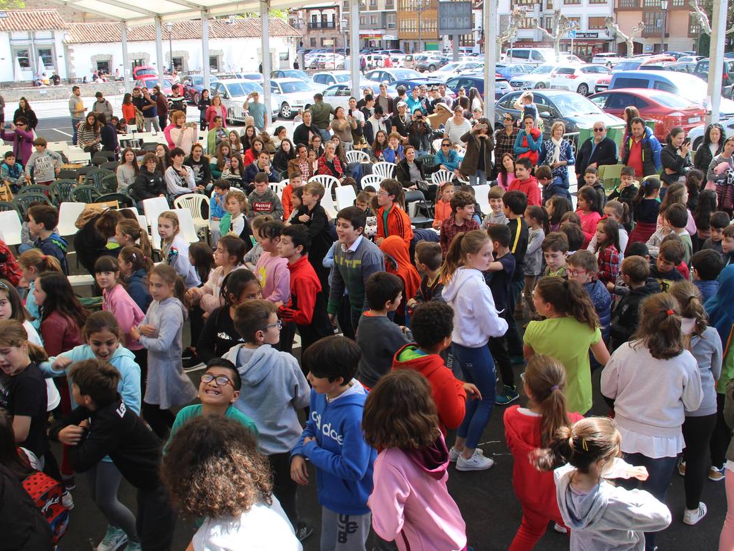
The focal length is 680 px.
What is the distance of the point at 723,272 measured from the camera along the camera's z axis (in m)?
4.23

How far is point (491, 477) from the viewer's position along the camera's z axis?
14.0 feet

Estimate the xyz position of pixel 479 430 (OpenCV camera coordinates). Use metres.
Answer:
(0.70, 0.96, 4.20)

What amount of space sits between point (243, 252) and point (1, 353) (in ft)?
6.17

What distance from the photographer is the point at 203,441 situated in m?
2.10

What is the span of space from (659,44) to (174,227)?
66.3 m

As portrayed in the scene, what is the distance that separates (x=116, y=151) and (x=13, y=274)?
819 cm

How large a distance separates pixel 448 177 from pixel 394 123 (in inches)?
168

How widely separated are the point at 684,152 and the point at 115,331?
7.43 metres

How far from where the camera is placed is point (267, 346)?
10.7 feet

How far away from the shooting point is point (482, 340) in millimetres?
4044

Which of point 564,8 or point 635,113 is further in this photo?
point 564,8

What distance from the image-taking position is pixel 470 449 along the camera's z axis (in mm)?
4274

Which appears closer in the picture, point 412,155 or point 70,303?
point 70,303

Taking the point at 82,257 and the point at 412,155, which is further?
the point at 412,155

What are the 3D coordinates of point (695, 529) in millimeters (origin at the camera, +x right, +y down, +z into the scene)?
(1806, 1395, 3686)

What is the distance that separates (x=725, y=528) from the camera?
3155mm

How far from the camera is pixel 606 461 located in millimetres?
2441

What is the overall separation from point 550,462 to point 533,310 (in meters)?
4.07

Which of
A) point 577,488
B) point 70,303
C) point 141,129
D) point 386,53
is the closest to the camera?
point 577,488

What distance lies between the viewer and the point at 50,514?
2.89 metres

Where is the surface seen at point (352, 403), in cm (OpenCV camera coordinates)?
(-6, 52, 276)

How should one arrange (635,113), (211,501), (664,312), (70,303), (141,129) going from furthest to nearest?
(141,129), (635,113), (70,303), (664,312), (211,501)
